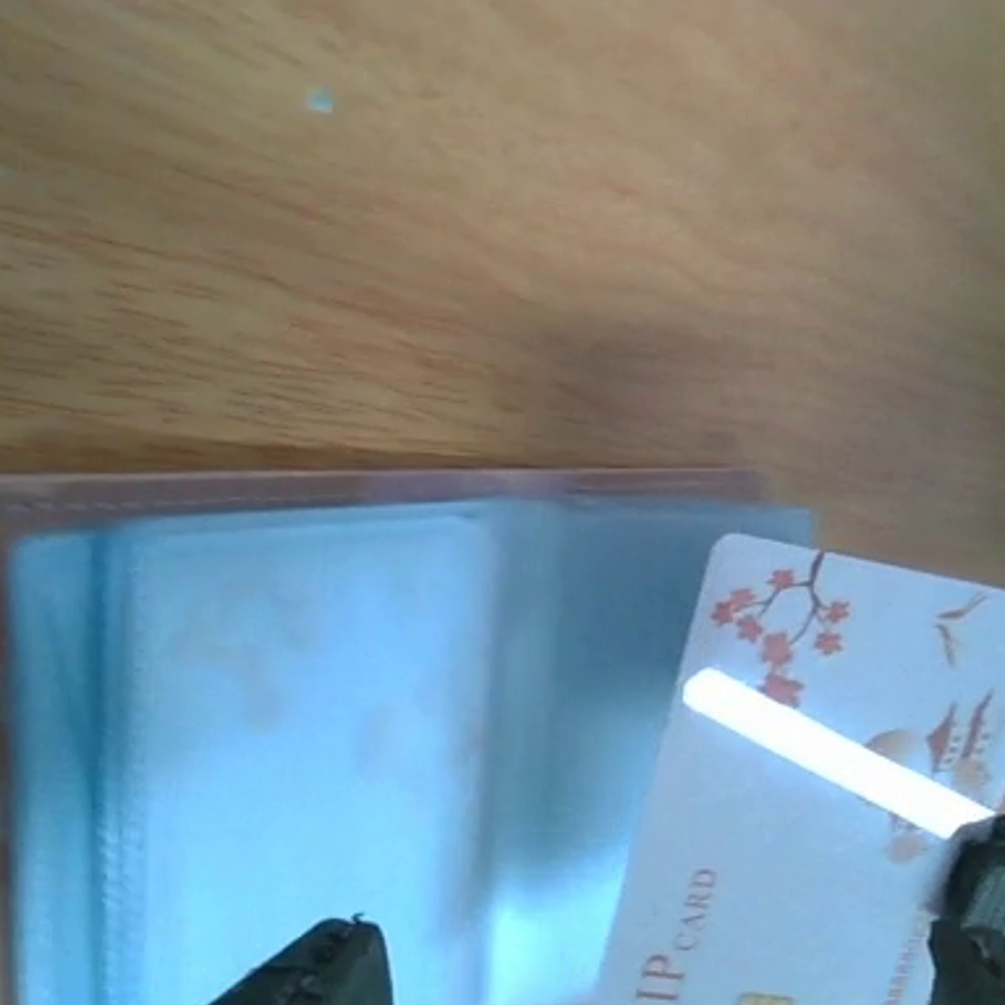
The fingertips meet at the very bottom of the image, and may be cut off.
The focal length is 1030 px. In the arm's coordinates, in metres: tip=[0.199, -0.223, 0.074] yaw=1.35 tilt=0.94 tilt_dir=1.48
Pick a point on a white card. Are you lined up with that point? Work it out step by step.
White card: at (828, 833)
Where the gripper would land, going straight down: (295, 791)
Offset right in the image ≈ 0.056 m
Offset up in the image ≈ -0.016 m
Image right, in the arm's axes = (cos(yaw), sin(yaw)) = (cos(1.35), sin(1.35)) = (0.219, 0.976)
Image up, in the arm's axes = (-sin(yaw), cos(yaw)) = (-0.976, 0.219)
Move = offset right × image right + offset up × image up = 0.056 × (0.219, 0.976) + (-0.016) × (-0.976, 0.219) = (0.028, 0.051) m
Goal = tip + move = (0.199, -0.223) + (0.028, 0.051) = (0.227, -0.172) m
Length of the move = √(0.028² + 0.051²) = 0.058 m
Lined up (within 0.02 m)? 0.058 ≥ 0.02, so no
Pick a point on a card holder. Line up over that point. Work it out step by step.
Card holder: at (265, 755)
Where the gripper would land, going straight down: (295, 791)
Offset right in the image ≈ -0.003 m
Offset up in the image ≈ 0.006 m
Image right, in the arm's axes = (cos(yaw), sin(yaw)) = (cos(1.35), sin(1.35)) = (0.219, 0.976)
Image up, in the arm's axes = (-sin(yaw), cos(yaw)) = (-0.976, 0.219)
Move = offset right × image right + offset up × image up = -0.003 × (0.219, 0.976) + 0.006 × (-0.976, 0.219) = (-0.007, -0.002) m
Goal = tip + move = (0.199, -0.223) + (-0.007, -0.002) = (0.192, -0.225) m
Length of the move = √((-0.007)² + (-0.002)²) = 0.007 m
Already lined up (within 0.02 m)? 0.007 < 0.02, so yes
